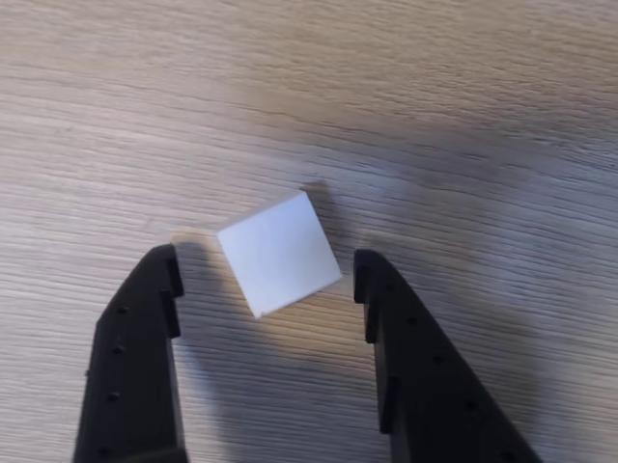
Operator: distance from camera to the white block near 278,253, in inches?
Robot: 4.5 inches.
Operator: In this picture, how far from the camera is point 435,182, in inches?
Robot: 5.2 inches.
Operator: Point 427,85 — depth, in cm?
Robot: 13.1 centimetres.
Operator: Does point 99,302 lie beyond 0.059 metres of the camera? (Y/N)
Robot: Y.
